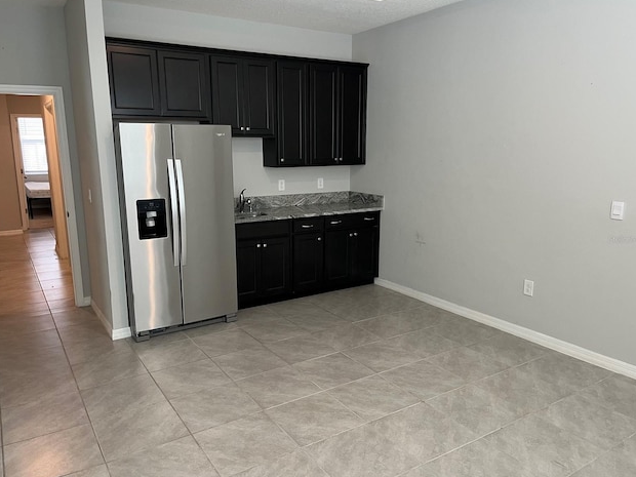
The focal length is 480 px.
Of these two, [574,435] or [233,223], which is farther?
[233,223]

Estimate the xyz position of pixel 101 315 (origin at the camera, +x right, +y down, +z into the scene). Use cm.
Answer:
(-201, 71, 443)

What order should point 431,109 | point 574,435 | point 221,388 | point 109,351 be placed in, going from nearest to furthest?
point 574,435 < point 221,388 < point 109,351 < point 431,109

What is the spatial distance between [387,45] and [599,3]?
7.26ft

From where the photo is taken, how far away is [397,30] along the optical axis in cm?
484

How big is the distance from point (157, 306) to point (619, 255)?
136 inches

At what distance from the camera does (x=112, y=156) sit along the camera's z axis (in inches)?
149

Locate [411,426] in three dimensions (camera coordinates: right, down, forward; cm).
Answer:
(53, 107, 271)

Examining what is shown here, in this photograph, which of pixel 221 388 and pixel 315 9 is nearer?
pixel 221 388

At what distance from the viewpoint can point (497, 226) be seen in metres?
4.07

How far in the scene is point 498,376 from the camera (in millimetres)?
3279

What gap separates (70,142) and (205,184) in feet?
5.46

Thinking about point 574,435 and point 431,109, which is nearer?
point 574,435

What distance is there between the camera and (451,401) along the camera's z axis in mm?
2972

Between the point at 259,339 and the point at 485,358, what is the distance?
1.79 metres

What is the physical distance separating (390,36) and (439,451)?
4043 millimetres

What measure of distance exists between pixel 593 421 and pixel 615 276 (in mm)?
1066

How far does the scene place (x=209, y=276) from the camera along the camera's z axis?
4134 mm

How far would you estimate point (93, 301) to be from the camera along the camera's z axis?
15.6 feet

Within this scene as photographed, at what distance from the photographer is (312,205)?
5.44m

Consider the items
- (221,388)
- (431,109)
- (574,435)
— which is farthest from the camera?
(431,109)

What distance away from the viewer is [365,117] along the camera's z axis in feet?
17.6

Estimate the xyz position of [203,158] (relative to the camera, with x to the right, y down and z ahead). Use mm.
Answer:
(-936, -654, 3905)
